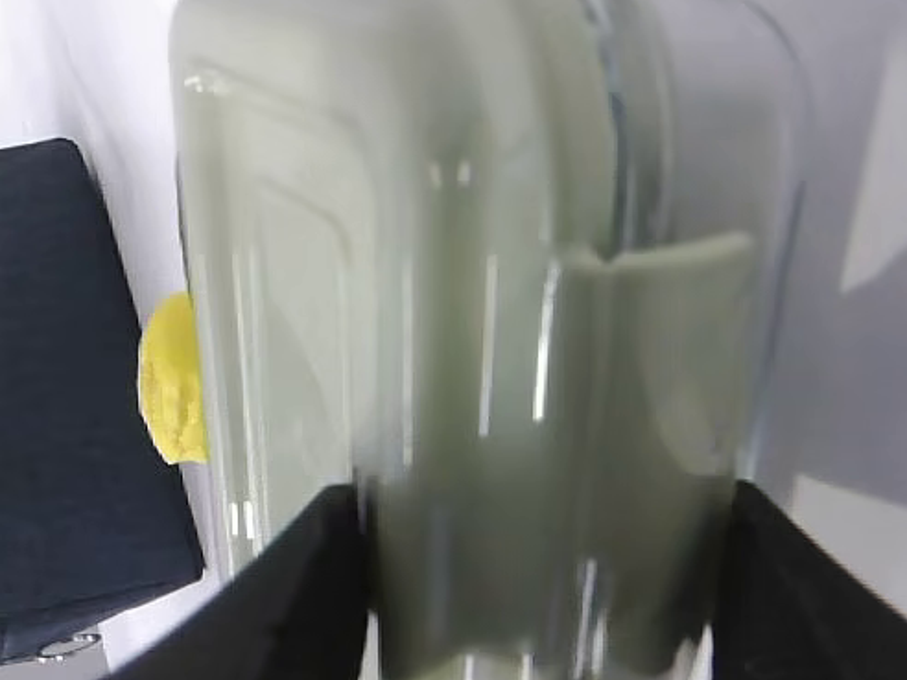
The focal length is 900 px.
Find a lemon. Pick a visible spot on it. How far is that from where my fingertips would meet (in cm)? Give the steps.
Where the fingertips would meet: at (533, 543), depth ≈ 12.1 cm
Lemon: at (172, 386), depth ≈ 26.8 cm
Forward = object depth - fingertip depth = 26.8 - 12.1 = 14.7 cm
Right of the fingertips ≈ -10.8 cm
Down from the fingertips ≈ -1.6 cm
Total distance = √(forward² + right² + down²) = √(14.7² + (-10.8)² + (-1.6)²) = 18.3 cm
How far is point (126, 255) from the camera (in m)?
0.44
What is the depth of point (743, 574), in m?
0.10
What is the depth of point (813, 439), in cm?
12.8
